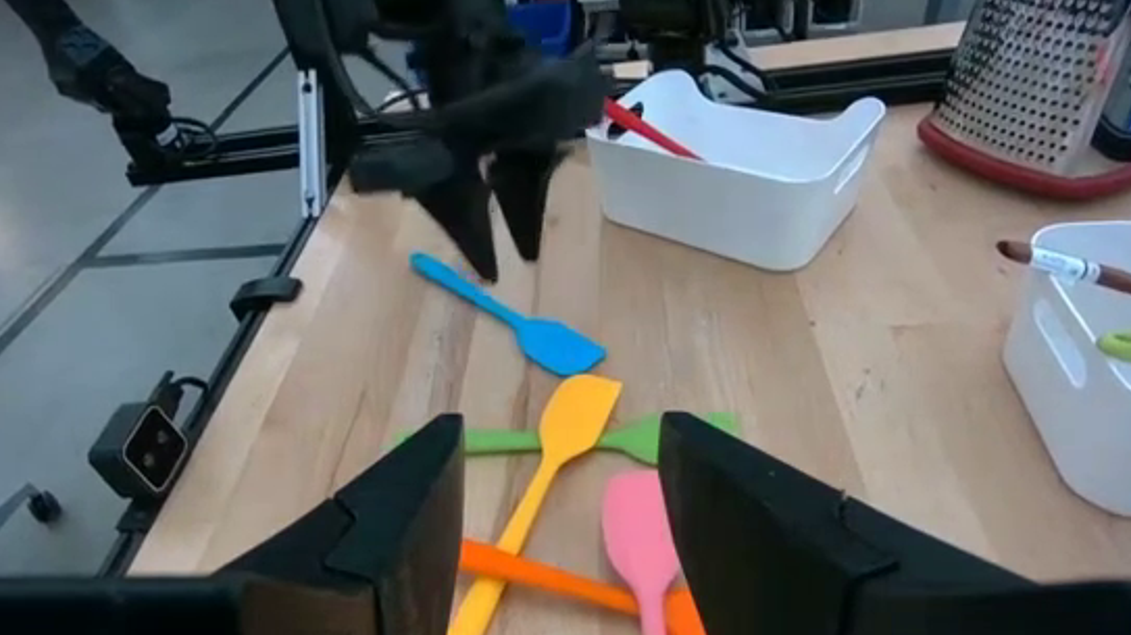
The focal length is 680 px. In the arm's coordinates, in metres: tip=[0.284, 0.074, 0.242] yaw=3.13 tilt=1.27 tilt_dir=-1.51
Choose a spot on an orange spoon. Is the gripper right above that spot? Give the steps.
Orange spoon: pixel (484, 561)
Going straight down, the gripper lands: below the picture
Error right in the picture: about -0.065 m
Error up in the picture: about 0.125 m
Picture right, in the arm's axes = (cos(yaw), sin(yaw)) = (cos(3.13), sin(3.13)) = (-1.000, 0.012)
Picture up, in the arm's axes = (-sin(yaw), cos(yaw)) = (-0.012, -1.000)
Move = error right * picture right + error up * picture up = -0.065 * (-1.000, 0.012) + 0.125 * (-0.012, -1.000) = (0.064, -0.126) m
Goal = tip + move = (0.284, 0.074) + (0.064, -0.126) = (0.348, -0.052) m
Distance to move = sqrt(0.064^2 + (-0.126)^2) = 0.141 m
Lined up (within 0.02 m)? 0.141 >= 0.02, so no
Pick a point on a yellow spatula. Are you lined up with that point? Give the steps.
Yellow spatula: pixel (577, 413)
Going straight down, the gripper lands: below the picture
Error right in the picture: about -0.008 m
Error up in the picture: about 0.223 m
Picture right, in the arm's axes = (cos(yaw), sin(yaw)) = (cos(3.13), sin(3.13)) = (-1.000, 0.012)
Picture up, in the arm's axes = (-sin(yaw), cos(yaw)) = (-0.012, -1.000)
Move = error right * picture right + error up * picture up = -0.008 * (-1.000, 0.012) + 0.223 * (-0.012, -1.000) = (0.005, -0.223) m
Goal = tip + move = (0.284, 0.074) + (0.005, -0.223) = (0.289, -0.149) m
Distance to move = sqrt(0.005^2 + (-0.223)^2) = 0.223 m
Lined up (within 0.02 m)? 0.223 >= 0.02, so no
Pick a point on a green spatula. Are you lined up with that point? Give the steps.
Green spatula: pixel (632, 438)
Going straight down, the gripper lands: below the picture
Error right in the picture: about 0.023 m
Error up in the picture: about 0.205 m
Picture right, in the arm's axes = (cos(yaw), sin(yaw)) = (cos(3.13), sin(3.13)) = (-1.000, 0.012)
Picture up, in the arm's axes = (-sin(yaw), cos(yaw)) = (-0.012, -1.000)
Move = error right * picture right + error up * picture up = 0.023 * (-1.000, 0.012) + 0.205 * (-0.012, -1.000) = (-0.025, -0.205) m
Goal = tip + move = (0.284, 0.074) + (-0.025, -0.205) = (0.259, -0.131) m
Distance to move = sqrt((-0.025)^2 + (-0.205)^2) = 0.207 m
Lined up (within 0.02 m)? 0.207 >= 0.02, so no
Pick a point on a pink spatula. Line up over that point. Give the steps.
Pink spatula: pixel (638, 536)
Going straight down, the gripper lands: below the picture
Error right in the picture: about 0.014 m
Error up in the picture: about 0.132 m
Picture right, in the arm's axes = (cos(yaw), sin(yaw)) = (cos(3.13), sin(3.13)) = (-1.000, 0.012)
Picture up, in the arm's axes = (-sin(yaw), cos(yaw)) = (-0.012, -1.000)
Move = error right * picture right + error up * picture up = 0.014 * (-1.000, 0.012) + 0.132 * (-0.012, -1.000) = (-0.016, -0.132) m
Goal = tip + move = (0.284, 0.074) + (-0.016, -0.132) = (0.268, -0.058) m
Distance to move = sqrt((-0.016)^2 + (-0.132)^2) = 0.133 m
Lined up before moving (within 0.02 m)? 0.133 >= 0.02, so no
